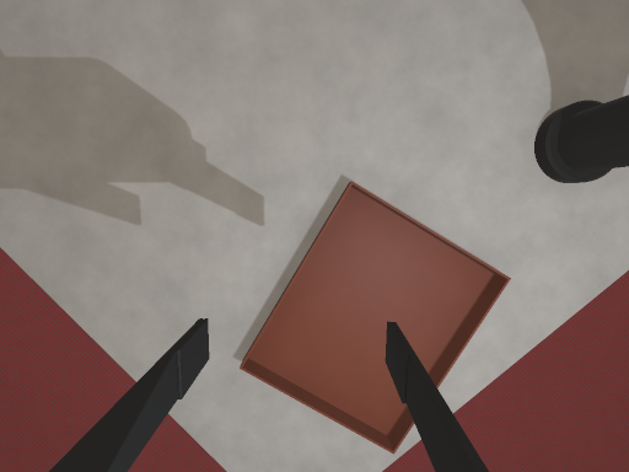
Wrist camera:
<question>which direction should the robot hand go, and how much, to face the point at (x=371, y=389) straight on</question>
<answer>right by 7.8 centimetres / down by 16.5 centimetres</answer>
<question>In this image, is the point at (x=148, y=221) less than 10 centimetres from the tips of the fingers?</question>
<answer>nope</answer>
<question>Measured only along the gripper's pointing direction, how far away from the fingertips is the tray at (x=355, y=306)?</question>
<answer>about 20.9 centimetres</answer>
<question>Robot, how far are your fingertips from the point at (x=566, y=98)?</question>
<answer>about 41.8 centimetres</answer>
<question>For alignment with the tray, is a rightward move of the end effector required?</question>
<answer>yep</answer>
